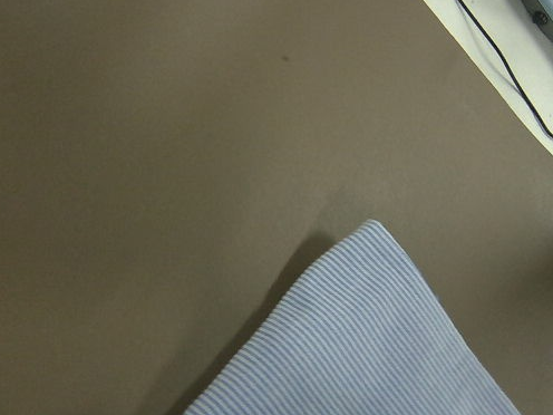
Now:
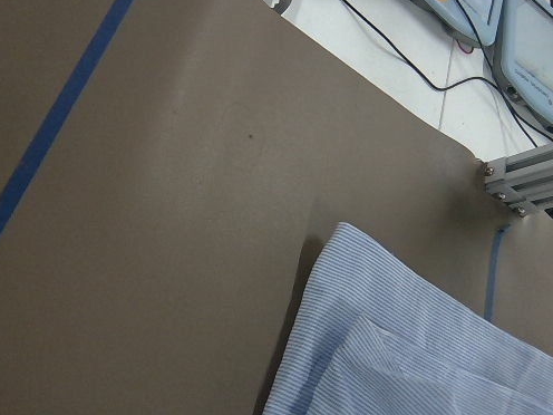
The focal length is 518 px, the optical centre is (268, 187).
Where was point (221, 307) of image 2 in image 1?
[149, 275]
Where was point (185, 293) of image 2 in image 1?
[97, 233]
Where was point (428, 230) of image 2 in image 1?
[509, 283]
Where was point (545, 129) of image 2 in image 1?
out of view
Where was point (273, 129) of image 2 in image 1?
[315, 64]
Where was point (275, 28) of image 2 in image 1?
out of view
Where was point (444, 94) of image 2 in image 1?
out of view
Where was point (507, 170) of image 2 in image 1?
out of view
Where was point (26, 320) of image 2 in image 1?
out of view
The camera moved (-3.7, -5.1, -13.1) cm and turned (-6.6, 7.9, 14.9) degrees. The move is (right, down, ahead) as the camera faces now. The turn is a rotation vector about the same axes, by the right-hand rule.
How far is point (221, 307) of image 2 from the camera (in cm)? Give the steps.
Same point in image 1: (149, 275)
Lens distortion: small
Corrected for the turn = (149, 275) rotated by (6.6, -7.9, -14.9) degrees = (94, 255)
Shift in x = 94 - 221 = -127 px
Pixels from centre = 94 - 268 = -174 px
Depth = (focal length × move right - pixels from centre × move ahead) / shift = (518 × (-3.7) - (-174) × (-13.1)) / (-127) = (-1916.6 - 2279.4) / (-127) = -4196 / (-127) = 33.0 cm
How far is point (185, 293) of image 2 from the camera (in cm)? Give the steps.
Same point in image 1: (97, 233)
Lens distortion: small
Corrected for the turn = (97, 233) rotated by (6.6, -7.9, -14.9) degrees = (27, 229)
Shift in x = 27 - 185 = -158 px
Pixels from centre = 27 - 268 = -241 px
Depth = (focal length × move right - pixels from centre × move ahead) / shift = (518 × (-3.7) - (-241) × (-13.1)) / (-158) = (-1916.6 - 3157.1) / (-158) = -5073.7 / (-158) = 32.1 cm
